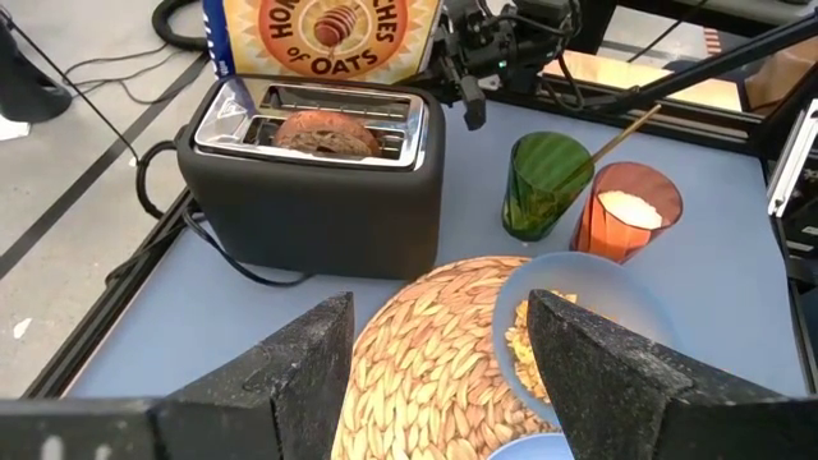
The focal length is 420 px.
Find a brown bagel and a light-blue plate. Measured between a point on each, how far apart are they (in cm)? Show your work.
Brown bagel: pixel (316, 132), depth ~ 33.7 cm
Light-blue plate: pixel (580, 274), depth ~ 42.7 cm
Offset in the image plane ~ 28.1 cm
Depth offset = 42.7 - 33.7 = 9.0 cm
Total distance = sqrt(offset in the image plane**2 + depth offset**2) = sqrt(28.1**2 + 9.0**2) = 29.5 cm
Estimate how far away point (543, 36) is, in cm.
46.2
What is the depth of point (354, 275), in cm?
46.5
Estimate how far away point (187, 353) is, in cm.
42.6
